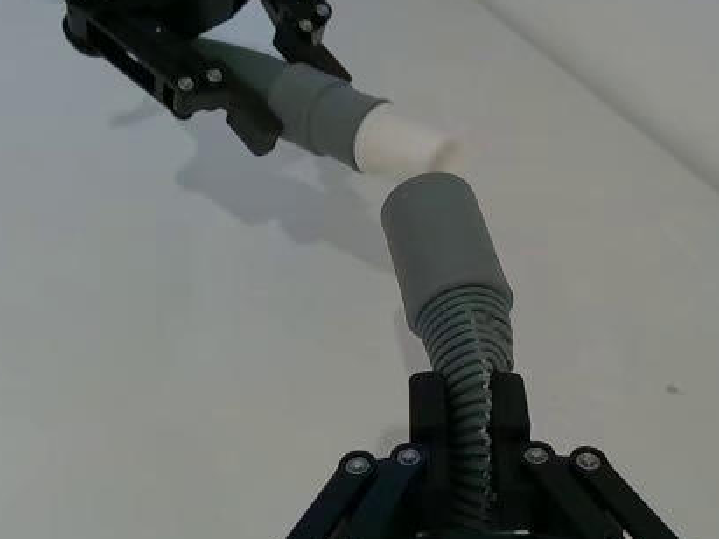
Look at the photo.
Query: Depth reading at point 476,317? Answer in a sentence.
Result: That's 6.6 inches.
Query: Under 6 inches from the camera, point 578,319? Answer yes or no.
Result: no
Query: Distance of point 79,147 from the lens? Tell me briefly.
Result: 16.9 inches.
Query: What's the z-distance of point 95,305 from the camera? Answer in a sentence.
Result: It's 13.6 inches away.
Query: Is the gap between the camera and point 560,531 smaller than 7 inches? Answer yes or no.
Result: yes
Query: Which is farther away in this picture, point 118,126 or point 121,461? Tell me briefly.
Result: Point 118,126, I'd say.
